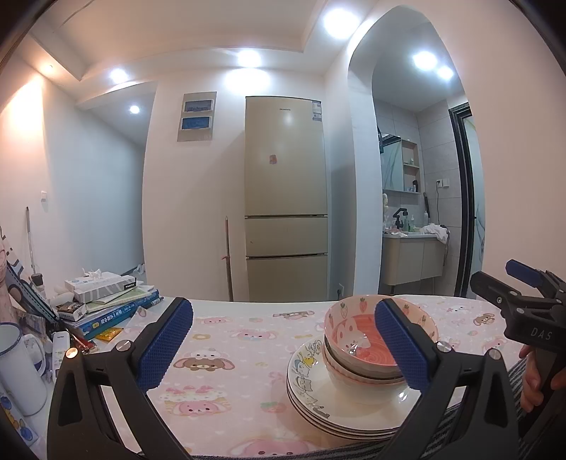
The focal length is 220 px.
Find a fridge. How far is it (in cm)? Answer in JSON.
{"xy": [286, 221], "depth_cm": 131.9}
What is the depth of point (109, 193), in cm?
244.6
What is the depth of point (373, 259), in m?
1.54
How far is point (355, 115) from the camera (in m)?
1.42
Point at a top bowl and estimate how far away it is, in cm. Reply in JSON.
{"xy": [356, 344], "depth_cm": 22.9}
